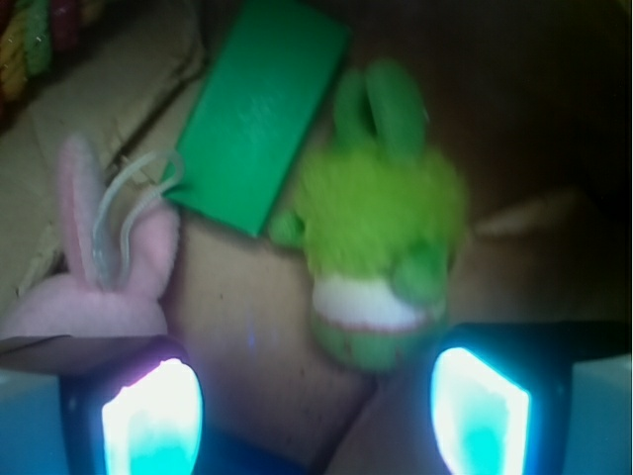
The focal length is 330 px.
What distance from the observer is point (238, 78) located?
80mm

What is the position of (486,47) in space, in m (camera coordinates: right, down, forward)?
(0.056, -0.059, 0.094)

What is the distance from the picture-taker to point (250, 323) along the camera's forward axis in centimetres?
9.7

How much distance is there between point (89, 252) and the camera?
0.226 feet

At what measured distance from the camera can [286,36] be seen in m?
0.08

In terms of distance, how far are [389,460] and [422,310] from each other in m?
0.06

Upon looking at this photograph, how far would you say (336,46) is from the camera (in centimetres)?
8.1

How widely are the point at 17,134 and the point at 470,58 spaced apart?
0.14 metres

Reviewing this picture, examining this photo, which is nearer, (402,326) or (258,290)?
(402,326)

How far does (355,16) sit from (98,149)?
8.4cm

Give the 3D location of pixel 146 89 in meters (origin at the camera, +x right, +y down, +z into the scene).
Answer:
(-0.043, -0.043, 0.089)

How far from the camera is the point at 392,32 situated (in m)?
0.10

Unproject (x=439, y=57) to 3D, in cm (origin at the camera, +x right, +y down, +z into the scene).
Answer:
(4.2, -5.6, 9.6)

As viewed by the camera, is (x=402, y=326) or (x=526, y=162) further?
(x=526, y=162)

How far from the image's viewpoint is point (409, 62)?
0.10 metres

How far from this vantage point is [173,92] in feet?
0.30

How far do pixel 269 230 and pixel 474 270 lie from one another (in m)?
0.07

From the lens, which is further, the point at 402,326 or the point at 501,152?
the point at 501,152

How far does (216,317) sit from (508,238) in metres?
0.10

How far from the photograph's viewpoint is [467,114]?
0.10 meters

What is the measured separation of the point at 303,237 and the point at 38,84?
9.0 centimetres
